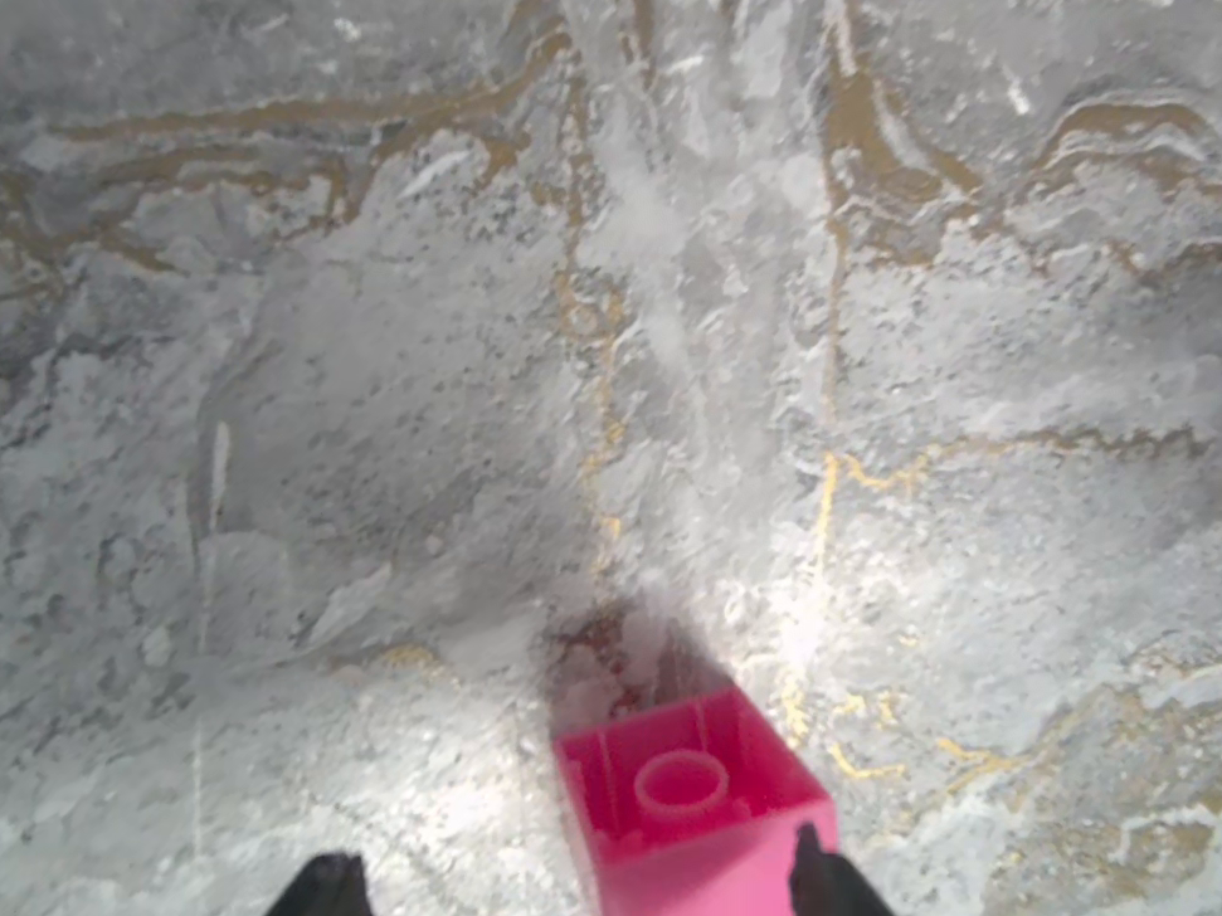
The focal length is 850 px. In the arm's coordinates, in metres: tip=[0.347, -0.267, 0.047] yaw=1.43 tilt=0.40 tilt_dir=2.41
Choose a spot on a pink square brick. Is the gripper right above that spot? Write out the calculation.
Pink square brick: at (690, 790)
Where the gripper would land: (535, 760)
Gap right in the picture: about 0.018 m
Gap up in the picture: about 0.002 m
Picture right, in the arm's axes = (cos(yaw), sin(yaw)) = (cos(1.43), sin(1.43)) = (0.140, 0.990)
Picture up, in the arm's axes = (-sin(yaw), cos(yaw)) = (-0.990, 0.140)
Move = gap right * picture right + gap up * picture up = 0.018 * (0.140, 0.990) + 0.002 * (-0.990, 0.140) = (0.001, 0.018) m
Goal = tip + move = (0.347, -0.267) + (0.001, 0.018) = (0.348, -0.249) m
Distance to move = sqrt(0.001^2 + 0.018^2) = 0.018 m
Lined up (within 0.02 m)? 0.018 < 0.02, so yes
